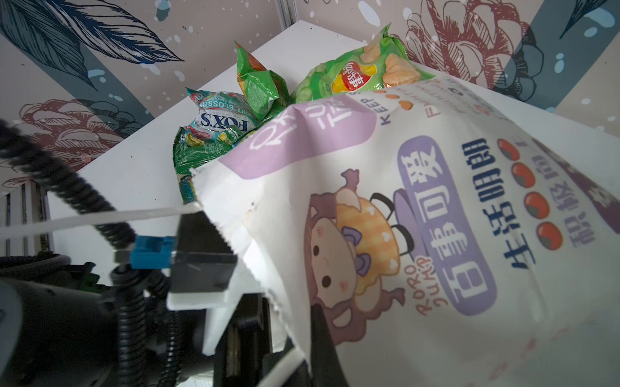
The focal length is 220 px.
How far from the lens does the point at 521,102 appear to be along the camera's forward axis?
344 millimetres

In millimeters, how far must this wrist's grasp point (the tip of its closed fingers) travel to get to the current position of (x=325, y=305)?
12

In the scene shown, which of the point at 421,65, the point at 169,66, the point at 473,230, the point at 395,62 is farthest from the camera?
the point at 169,66

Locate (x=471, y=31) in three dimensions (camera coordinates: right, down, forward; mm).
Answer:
(265, -244, 354)

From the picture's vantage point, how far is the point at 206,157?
31.2 centimetres

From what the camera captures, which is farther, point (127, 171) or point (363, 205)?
point (127, 171)

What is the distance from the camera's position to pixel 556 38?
292 mm

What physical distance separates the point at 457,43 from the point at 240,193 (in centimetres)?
47.6

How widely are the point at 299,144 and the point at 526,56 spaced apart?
1.401 ft

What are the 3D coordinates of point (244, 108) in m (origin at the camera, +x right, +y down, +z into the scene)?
(-0.118, -0.140, 0.396)

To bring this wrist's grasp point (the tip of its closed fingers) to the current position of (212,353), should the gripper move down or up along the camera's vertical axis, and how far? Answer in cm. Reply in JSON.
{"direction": "down", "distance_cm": 5.0}

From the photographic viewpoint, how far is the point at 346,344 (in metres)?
0.09

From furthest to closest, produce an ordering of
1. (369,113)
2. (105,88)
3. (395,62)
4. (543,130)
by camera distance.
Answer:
(105,88) > (543,130) > (395,62) > (369,113)

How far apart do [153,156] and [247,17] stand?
42.5 centimetres

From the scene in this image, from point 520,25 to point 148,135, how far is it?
0.69 meters

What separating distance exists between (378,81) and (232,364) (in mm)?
317

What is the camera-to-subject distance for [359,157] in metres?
0.12

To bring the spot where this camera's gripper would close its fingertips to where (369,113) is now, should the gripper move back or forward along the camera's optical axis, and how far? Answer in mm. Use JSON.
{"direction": "forward", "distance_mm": 34}

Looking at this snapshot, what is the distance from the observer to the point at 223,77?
1.768ft

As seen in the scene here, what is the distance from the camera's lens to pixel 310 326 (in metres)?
0.07

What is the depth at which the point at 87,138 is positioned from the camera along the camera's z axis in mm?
500

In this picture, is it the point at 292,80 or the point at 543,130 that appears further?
the point at 292,80

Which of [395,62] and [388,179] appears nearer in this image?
[388,179]

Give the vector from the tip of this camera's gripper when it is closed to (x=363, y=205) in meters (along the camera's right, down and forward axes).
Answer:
(0.030, -0.043, 0.022)

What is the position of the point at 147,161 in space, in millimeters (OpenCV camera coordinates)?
(-325, -54, 436)

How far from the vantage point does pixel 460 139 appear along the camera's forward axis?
0.410 feet

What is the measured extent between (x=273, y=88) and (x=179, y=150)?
17.1 centimetres
